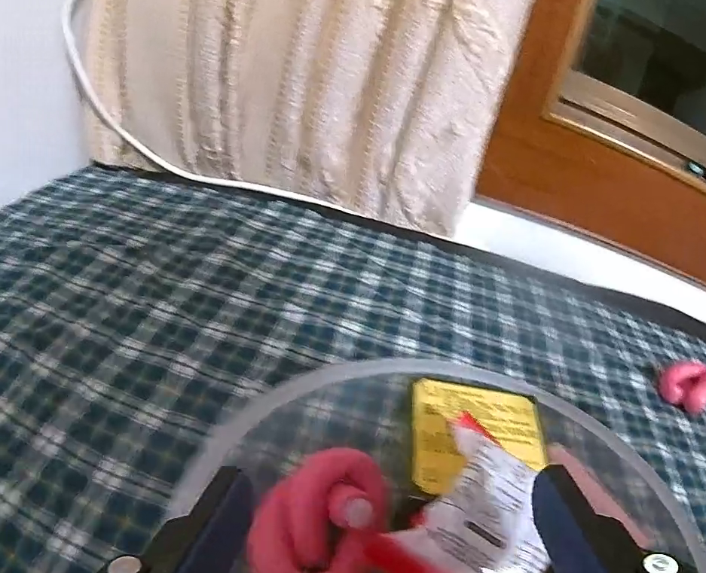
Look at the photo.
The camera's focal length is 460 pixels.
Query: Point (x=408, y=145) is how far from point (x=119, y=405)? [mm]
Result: Just about 323 mm.
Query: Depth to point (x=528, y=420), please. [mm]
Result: 186 mm, roughly.
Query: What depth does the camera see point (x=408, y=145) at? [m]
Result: Looks like 0.409 m.
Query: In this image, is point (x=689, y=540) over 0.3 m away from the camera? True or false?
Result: False
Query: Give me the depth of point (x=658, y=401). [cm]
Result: I'd say 28.4 cm.
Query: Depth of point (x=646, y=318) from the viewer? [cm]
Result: About 41.4 cm from the camera.
